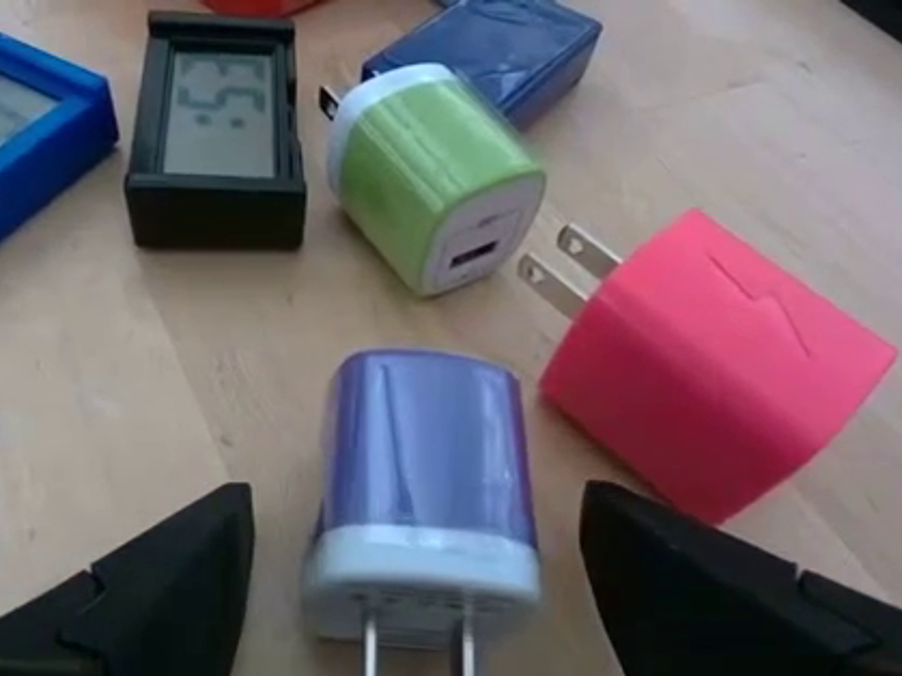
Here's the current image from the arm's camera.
If the robot picked up the purple plug adapter near <425, 496>, would it need to carry it left or right to reach the pink plug adapter near <715, 364>?
right
If the pink plug adapter near <715, 364> were picked up and set down at the black display clock, which way would it have moved across the image: left or right?
left
The purple plug adapter near <425, 496> is fixed in place. Closer to the camera or farther from it: which way does the black display clock have to go to reach it?
closer
in the image, relative to the black display clock, is the green plug adapter near <435, 177> left or right?
right
Tell me whether the pink plug adapter near <715, 364> needs to go down or up in the image to reach the black display clock.
up
Assuming the pink plug adapter near <715, 364> stays put, should the green plug adapter near <435, 177> be carried down or up in the picture to reach it?
down
